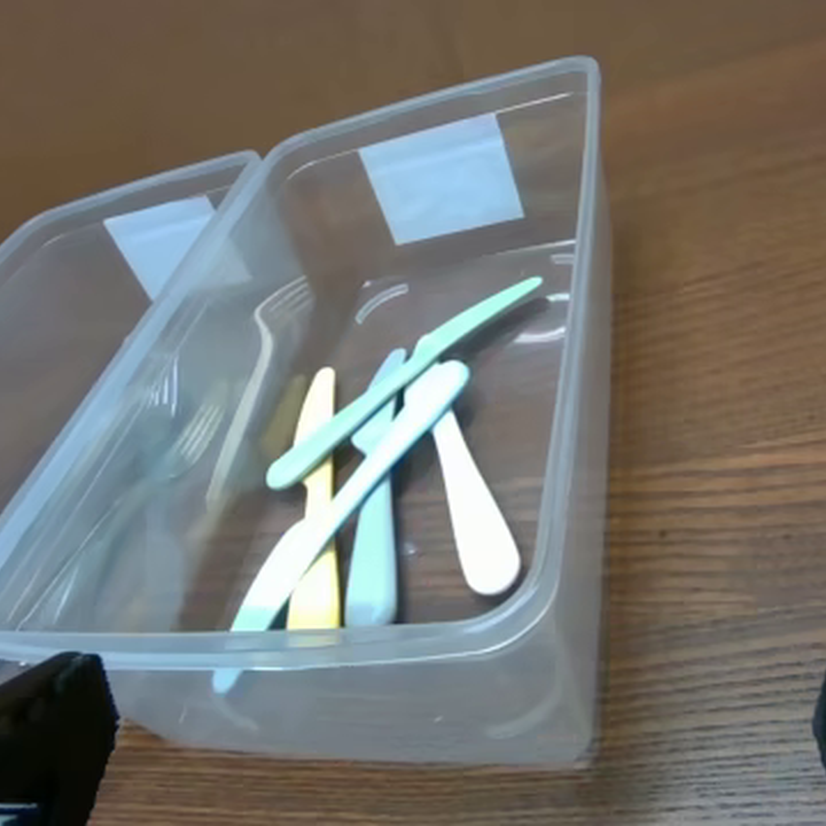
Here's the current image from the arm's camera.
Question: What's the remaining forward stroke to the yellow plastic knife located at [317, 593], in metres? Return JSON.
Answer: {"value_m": 0.167}

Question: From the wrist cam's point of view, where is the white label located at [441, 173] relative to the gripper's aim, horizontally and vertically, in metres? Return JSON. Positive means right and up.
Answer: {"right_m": -0.011, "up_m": 0.019}

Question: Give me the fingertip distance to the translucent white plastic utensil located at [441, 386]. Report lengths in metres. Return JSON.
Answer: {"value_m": 0.258}

